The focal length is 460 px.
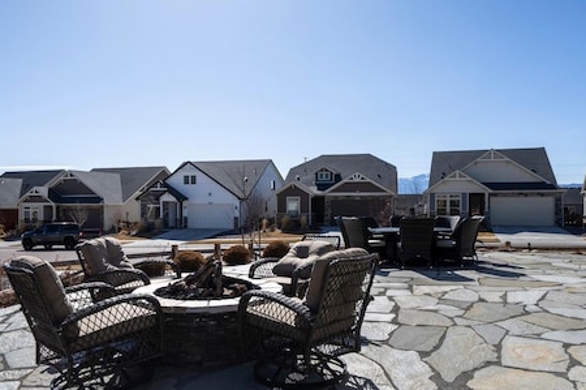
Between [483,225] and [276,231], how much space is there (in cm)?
1437

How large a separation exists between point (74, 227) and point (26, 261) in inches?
972

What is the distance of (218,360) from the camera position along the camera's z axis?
4650 mm

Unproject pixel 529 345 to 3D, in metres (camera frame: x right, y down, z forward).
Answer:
(2.63, 1.67, 5.00)

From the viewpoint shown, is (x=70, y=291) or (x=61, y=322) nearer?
(x=61, y=322)

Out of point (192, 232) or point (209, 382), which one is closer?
point (209, 382)

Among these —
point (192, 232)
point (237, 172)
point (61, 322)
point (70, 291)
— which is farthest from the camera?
point (237, 172)

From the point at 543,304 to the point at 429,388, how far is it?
3850 mm

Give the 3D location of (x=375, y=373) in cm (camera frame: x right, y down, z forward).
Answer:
(80, 171, 437)

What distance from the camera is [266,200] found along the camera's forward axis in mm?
41344

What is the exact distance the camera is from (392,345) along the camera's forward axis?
5160mm

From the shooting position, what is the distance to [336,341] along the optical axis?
13.4 feet

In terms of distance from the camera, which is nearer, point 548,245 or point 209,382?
point 209,382

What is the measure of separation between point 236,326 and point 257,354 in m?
0.39

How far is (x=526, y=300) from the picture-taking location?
7.12 metres

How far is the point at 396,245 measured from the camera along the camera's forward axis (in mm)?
11333

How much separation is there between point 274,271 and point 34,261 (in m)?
3.69

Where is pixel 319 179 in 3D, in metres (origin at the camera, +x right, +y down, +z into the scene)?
(2.28, -1.31, 38.81)

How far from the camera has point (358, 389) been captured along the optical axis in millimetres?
4017

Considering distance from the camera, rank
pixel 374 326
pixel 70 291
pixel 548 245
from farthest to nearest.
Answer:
pixel 548 245, pixel 374 326, pixel 70 291

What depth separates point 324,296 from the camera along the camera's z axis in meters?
3.74

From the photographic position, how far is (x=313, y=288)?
3.91 m

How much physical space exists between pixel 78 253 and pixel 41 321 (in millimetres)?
3145
